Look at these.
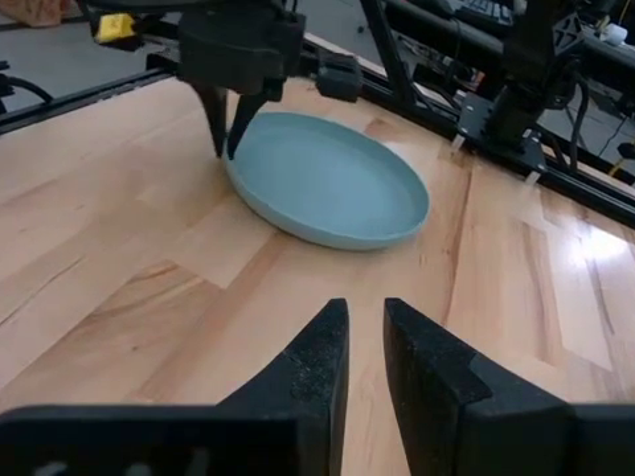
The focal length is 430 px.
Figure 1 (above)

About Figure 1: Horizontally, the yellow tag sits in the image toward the left.
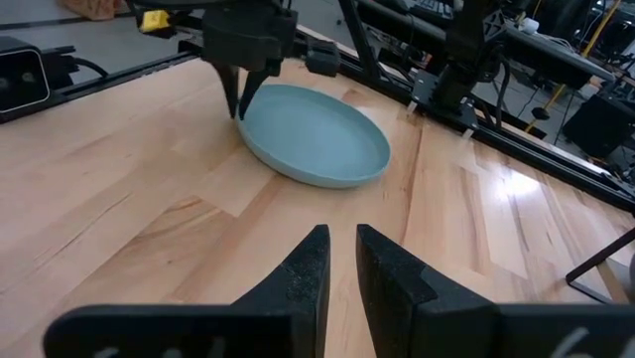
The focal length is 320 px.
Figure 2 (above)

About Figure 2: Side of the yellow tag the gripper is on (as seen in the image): right
